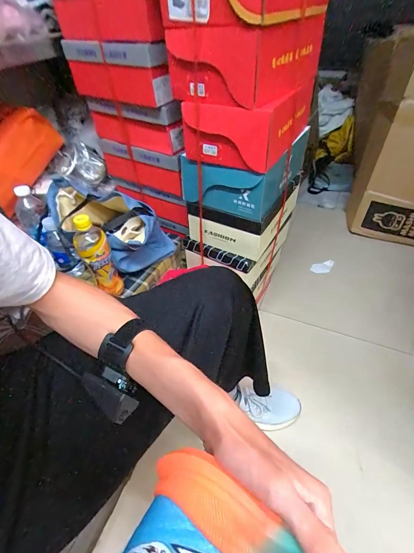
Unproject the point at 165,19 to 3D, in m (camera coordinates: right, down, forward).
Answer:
(-0.075, -0.462, 0.505)

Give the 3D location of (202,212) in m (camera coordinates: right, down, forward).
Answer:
(-0.011, -0.165, 0.725)

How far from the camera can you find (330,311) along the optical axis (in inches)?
50.89

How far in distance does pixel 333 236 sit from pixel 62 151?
1.208 m

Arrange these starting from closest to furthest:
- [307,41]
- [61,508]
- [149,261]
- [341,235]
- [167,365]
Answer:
[167,365] → [61,508] → [307,41] → [149,261] → [341,235]

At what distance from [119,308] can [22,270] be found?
0.108m

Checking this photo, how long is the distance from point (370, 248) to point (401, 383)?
0.674 meters

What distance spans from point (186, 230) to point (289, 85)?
0.466 meters

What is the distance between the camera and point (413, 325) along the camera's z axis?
1.048 metres

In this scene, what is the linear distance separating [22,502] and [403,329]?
1.226 meters

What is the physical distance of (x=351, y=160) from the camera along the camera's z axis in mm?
1609

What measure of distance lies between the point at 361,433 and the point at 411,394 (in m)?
0.180

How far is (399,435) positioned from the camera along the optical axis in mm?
739

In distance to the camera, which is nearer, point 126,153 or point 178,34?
point 178,34

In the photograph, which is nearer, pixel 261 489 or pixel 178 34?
pixel 261 489

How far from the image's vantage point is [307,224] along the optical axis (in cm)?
142.2

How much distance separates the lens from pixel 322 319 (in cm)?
128.9

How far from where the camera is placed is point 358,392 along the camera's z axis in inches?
32.78

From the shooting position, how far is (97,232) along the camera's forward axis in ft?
2.019

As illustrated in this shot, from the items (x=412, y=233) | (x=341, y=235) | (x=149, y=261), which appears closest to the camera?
(x=149, y=261)

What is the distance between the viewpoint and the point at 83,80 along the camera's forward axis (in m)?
0.753

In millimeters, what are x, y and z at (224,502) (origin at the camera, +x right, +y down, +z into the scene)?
(13, 165, 206)

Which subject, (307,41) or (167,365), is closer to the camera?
(167,365)
